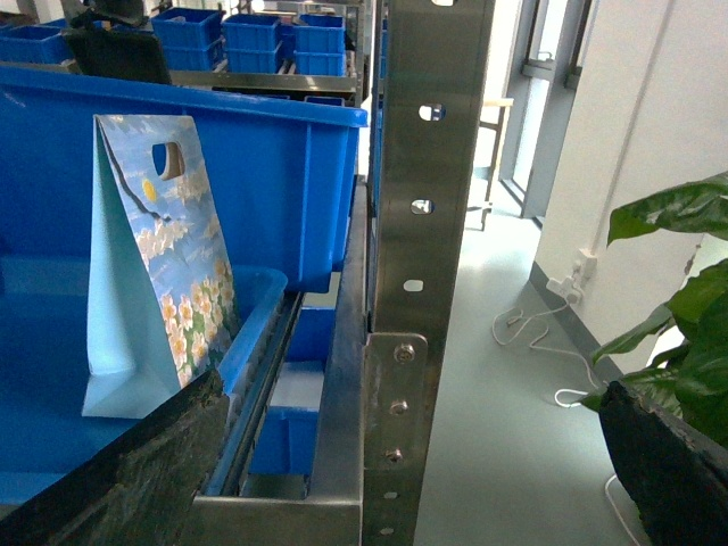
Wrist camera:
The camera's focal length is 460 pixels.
How far off is the steel upright post seen at x=437, y=172 from whoever took this picture, in millimetres? Answer: 235 mm
the potted plant seen at x=684, y=295 further from lens than the spot at x=230, y=322 Answer: yep
distance from camera to the spot at x=411, y=529, in millimetres? Answer: 383 mm
Depth reading at the spot at x=182, y=143, in millimetres? Answer: 284 mm
Checking: how far is the potted plant seen at x=684, y=295 from the spot at x=141, y=501, in millimetres? Answer: 954 mm
Determine the distance from the steel upright post seen at x=437, y=172 to the spot at x=411, y=529. [millimetres] Answer: 304 mm
